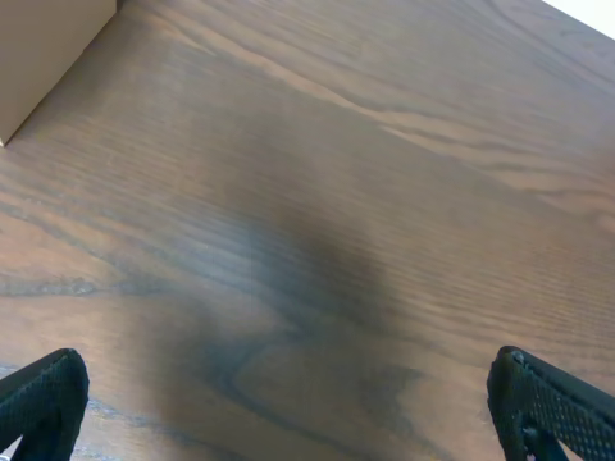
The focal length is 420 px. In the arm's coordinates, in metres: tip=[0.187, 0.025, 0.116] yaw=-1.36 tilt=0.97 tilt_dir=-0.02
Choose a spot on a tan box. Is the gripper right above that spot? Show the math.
Tan box: at (12, 53)
Spot straight below the gripper: (199, 420)
Error right in the picture ≈ -0.115 m
Error up in the picture ≈ 0.156 m
Picture right, in the arm's axes = (cos(yaw), sin(yaw)) = (cos(-1.36), sin(-1.36)) = (0.209, -0.978)
Picture up, in the arm's axes = (-sin(yaw), cos(yaw)) = (0.978, 0.209)
Move = error right × picture right + error up × picture up = -0.115 × (0.209, -0.978) + 0.156 × (0.978, 0.209) = (0.129, 0.145) m
Target = tip + move = (0.187, 0.025) + (0.129, 0.145) = (0.316, 0.170) m
Distance to move = √(0.129² + 0.145²) = 0.194 m
Lined up (within 0.02 m)? 0.194 ≥ 0.02, so no
